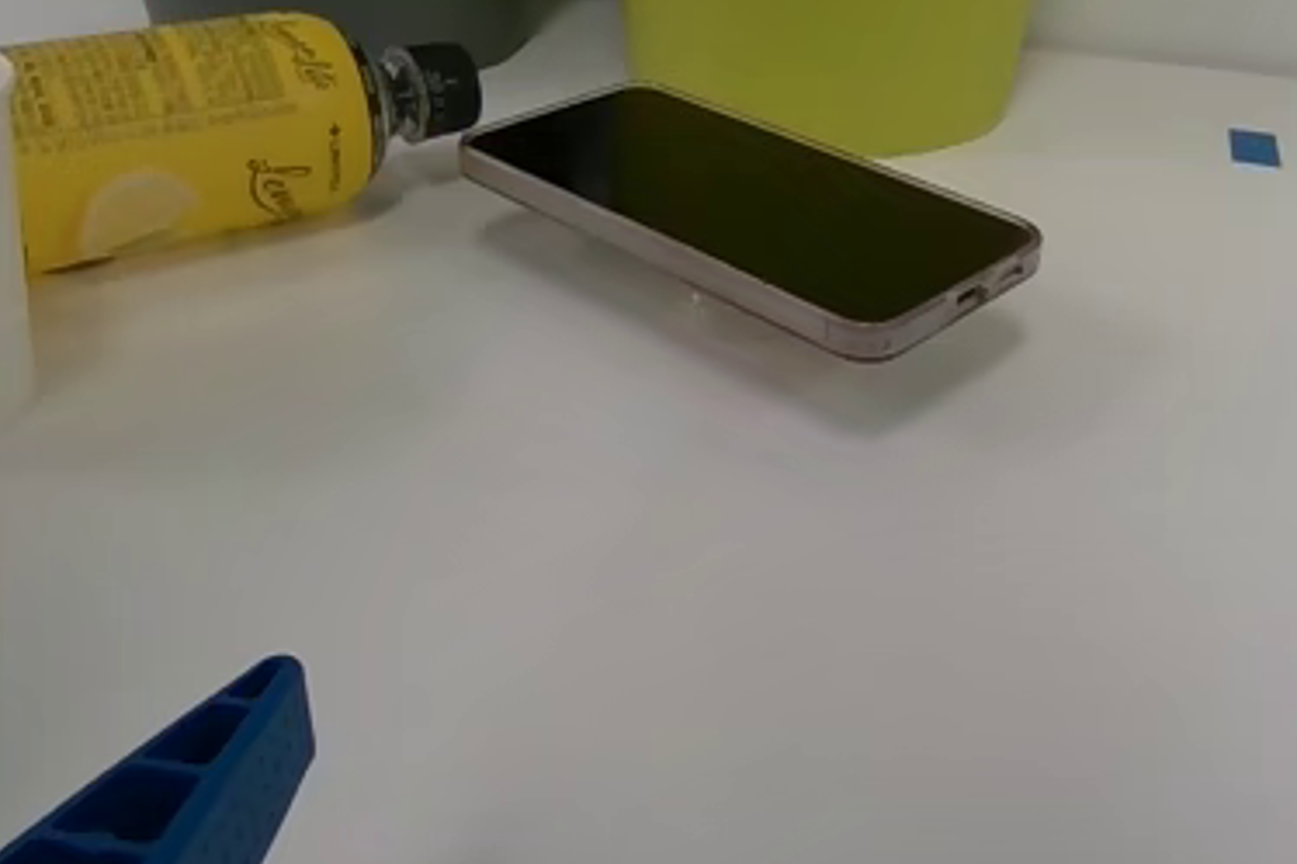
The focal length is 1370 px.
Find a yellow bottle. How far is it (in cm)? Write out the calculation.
Pixel: (168, 133)
Edges: (232, 19), (259, 222)
Size in the image = √((259 - 232)² + (222 - 19)²) = 205 px
Actual size ≈ 6.2 cm
Depth = focal length × actual size / size in the image = 1370 × 6.2 / 205 = 41.4 cm
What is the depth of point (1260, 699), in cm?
27.0
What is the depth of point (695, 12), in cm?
50.5
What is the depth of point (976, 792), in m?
0.245
